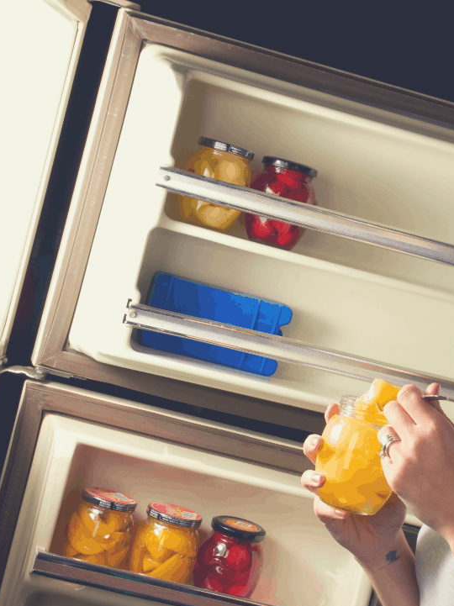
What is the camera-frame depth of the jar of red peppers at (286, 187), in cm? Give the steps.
Edges: (291, 161), (269, 244)
Actual size parallel to the image plane: about 15.2 cm
Apparent size = sqrt((291 - 269)^2 + (244 - 161)^2) = 86 px
Focal length: about 720 px
Distance = focal length * actual size / apparent size = 720 * 15.2 / 86 = 127.3 cm
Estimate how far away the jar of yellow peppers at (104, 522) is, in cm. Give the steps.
Edges: (108, 489), (93, 563)
Actual size parallel to the image plane: about 13.0 cm
Apparent size = sqrt((108 - 93)^2 + (563 - 489)^2) = 76 px
Distance = focal length * actual size / apparent size = 720 * 13.0 / 76 = 123.2 cm
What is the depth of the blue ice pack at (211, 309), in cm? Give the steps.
Edges: (146, 299), (281, 334)
Actual size parallel to the image plane: about 25.3 cm
Apparent size = sqrt((281 - 146)^2 + (334 - 299)^2) = 139 px
Distance = focal length * actual size / apparent size = 720 * 25.3 / 139 = 131.1 cm
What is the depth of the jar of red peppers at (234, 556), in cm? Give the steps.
Edges: (239, 517), (222, 592)
Actual size parallel to the image plane: about 13.5 cm
Apparent size = sqrt((239 - 222)^2 + (592 - 517)^2) = 77 px
Distance = focal length * actual size / apparent size = 720 * 13.5 / 77 = 126.2 cm
